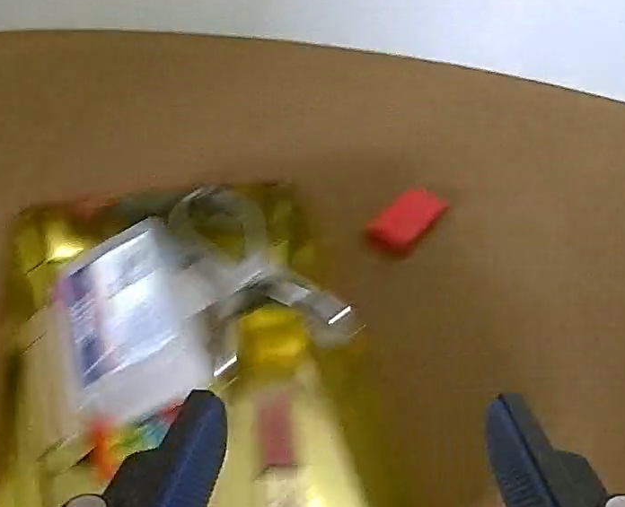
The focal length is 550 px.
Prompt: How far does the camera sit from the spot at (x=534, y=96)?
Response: 23.1 inches

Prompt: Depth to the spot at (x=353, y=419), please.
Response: 11.4 inches

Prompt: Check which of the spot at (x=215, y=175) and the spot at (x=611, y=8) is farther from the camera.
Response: the spot at (x=611, y=8)

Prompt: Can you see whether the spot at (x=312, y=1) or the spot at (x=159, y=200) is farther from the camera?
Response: the spot at (x=312, y=1)

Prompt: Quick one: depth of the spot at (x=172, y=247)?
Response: 11.4 inches

